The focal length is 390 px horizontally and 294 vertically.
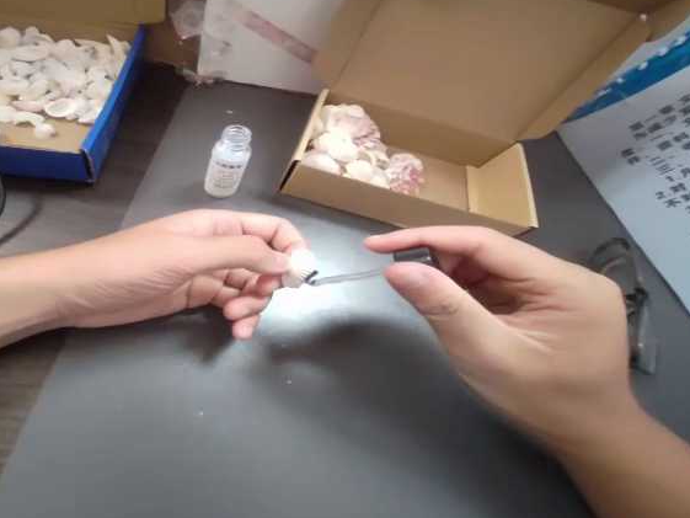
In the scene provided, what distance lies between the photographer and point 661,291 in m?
0.390

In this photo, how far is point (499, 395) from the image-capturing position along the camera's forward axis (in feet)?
0.566

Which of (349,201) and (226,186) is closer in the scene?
(226,186)

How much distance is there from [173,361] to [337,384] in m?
0.089

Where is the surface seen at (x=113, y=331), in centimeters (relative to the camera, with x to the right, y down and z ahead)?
(-12.0, 5.2, 18.6)

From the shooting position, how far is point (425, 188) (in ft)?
1.126

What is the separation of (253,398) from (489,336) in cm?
11.8

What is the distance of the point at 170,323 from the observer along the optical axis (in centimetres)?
20.2

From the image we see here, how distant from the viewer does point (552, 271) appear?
0.162m

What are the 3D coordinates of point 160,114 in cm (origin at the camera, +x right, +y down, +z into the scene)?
(-14.8, -15.6, 27.6)

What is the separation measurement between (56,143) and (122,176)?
0.057 metres

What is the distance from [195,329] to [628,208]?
0.405 meters

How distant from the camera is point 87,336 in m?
0.181

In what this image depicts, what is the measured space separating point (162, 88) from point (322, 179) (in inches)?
7.50

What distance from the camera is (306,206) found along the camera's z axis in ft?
0.953

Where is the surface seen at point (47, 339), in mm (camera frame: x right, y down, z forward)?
(-148, 56, 172)

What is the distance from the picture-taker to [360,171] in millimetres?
292

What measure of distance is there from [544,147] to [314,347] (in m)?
0.400

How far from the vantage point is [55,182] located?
0.211m
